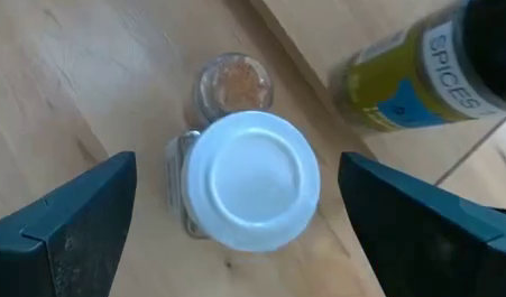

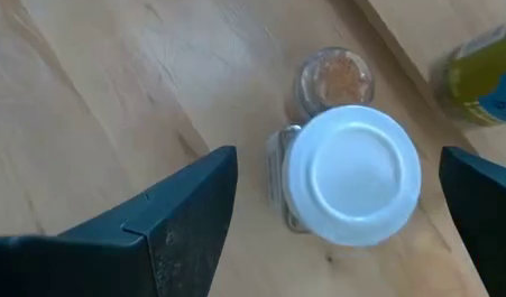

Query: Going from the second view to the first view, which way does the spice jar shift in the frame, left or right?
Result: left
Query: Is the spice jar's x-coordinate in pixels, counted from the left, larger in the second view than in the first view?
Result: yes
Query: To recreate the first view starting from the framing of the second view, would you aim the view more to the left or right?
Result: right
